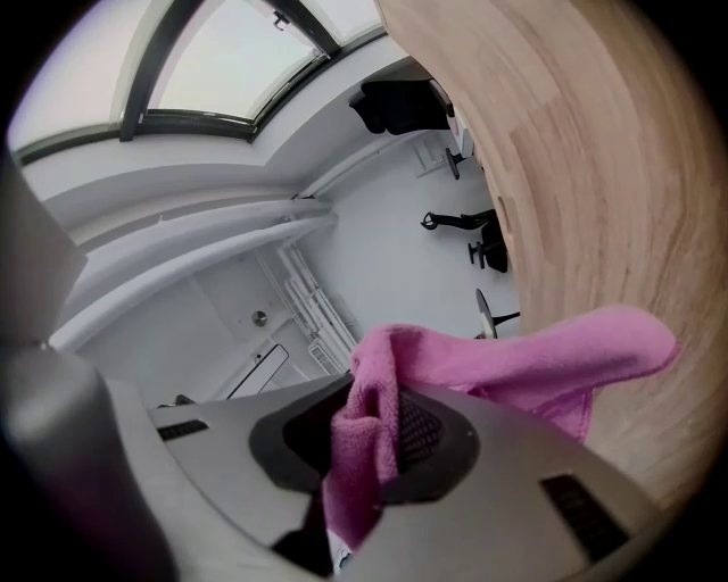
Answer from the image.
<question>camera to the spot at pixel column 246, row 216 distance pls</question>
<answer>The camera is 40.5 inches from the spot at pixel column 246, row 216.</answer>
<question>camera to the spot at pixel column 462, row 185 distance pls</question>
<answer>The camera is 60.1 inches from the spot at pixel column 462, row 185.</answer>
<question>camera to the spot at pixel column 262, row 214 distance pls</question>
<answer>The camera is 45.6 inches from the spot at pixel column 262, row 214.</answer>
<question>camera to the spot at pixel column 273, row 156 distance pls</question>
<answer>The camera is 38.6 inches from the spot at pixel column 273, row 156.</answer>
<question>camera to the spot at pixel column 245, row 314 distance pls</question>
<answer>The camera is 77.4 inches from the spot at pixel column 245, row 314.</answer>
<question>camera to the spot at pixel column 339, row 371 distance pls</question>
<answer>The camera is 97.0 inches from the spot at pixel column 339, row 371.</answer>
